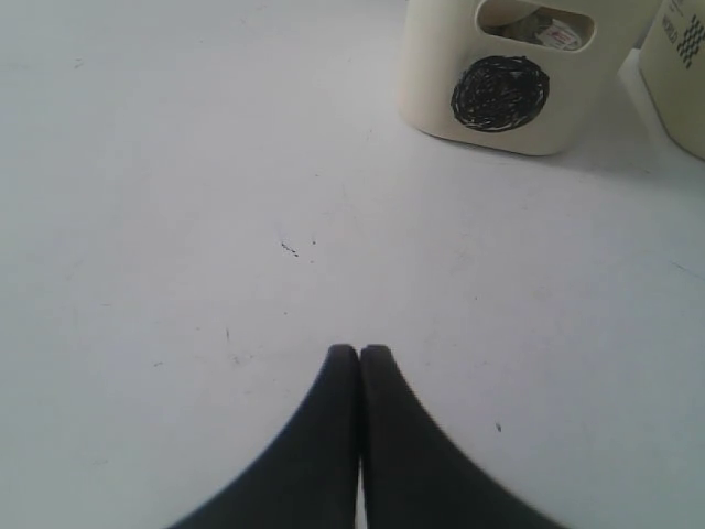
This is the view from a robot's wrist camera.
Input: How far away from the viewer does point column 18, row 38 sit?
A: 43.7 cm
B: 87.3 cm
C: 174.2 cm
Output: A
Input: The circle bin at column 500, row 93 nearer to the lens than point column 133, row 258?
A: No
B: Yes
Output: A
Input: In terms of depth, which comes first from the camera: point column 519, row 68 or point column 258, row 484?
A: point column 258, row 484
B: point column 519, row 68
Output: A
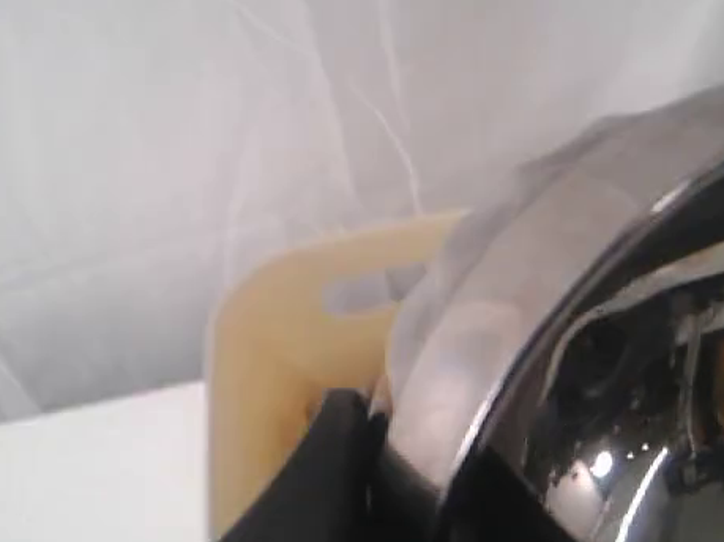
Input: How far away from the viewer does point column 352, row 74 sit?
A: 299.7 cm
B: 44.6 cm
C: 84.1 cm
D: 158.8 cm
Output: B
Input: In terms of depth, which comes first from the camera: point column 325, row 336 or point column 71, row 415?
A: point column 325, row 336
B: point column 71, row 415
Output: A
